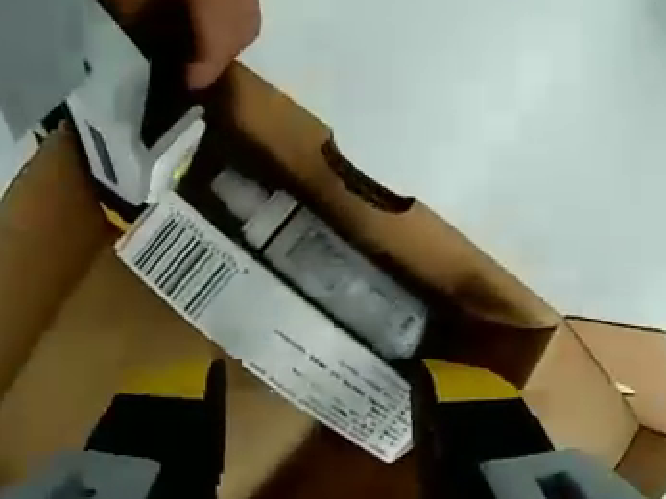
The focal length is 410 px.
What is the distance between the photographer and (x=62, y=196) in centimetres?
11.5

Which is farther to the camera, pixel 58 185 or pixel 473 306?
pixel 473 306

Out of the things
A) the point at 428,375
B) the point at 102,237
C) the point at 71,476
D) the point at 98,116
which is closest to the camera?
the point at 71,476

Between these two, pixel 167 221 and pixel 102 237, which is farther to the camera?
pixel 102 237

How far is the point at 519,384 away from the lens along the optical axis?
0.115 meters

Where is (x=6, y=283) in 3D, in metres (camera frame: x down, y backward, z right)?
(0.017, -0.108, -0.113)

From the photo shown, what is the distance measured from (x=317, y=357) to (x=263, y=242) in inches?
2.12

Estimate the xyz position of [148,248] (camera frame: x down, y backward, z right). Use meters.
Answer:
(0.001, -0.117, -0.057)

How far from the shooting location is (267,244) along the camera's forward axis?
0.514ft

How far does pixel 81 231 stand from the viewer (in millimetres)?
143

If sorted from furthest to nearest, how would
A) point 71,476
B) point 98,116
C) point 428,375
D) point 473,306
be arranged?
point 473,306
point 428,375
point 98,116
point 71,476

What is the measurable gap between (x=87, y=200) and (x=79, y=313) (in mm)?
67

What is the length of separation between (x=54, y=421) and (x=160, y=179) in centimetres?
15.7

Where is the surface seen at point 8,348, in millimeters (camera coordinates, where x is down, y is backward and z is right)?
(51, -134, -140)

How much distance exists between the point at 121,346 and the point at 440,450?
15.2 centimetres

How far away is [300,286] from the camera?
156 millimetres

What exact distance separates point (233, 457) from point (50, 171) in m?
0.152

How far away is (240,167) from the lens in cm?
16.4

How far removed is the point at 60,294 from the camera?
0.158 m

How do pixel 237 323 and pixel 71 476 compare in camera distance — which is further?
pixel 237 323

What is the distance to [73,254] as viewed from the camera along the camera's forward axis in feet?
0.484

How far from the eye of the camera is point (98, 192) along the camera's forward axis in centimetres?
12.7

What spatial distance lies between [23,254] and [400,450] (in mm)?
144
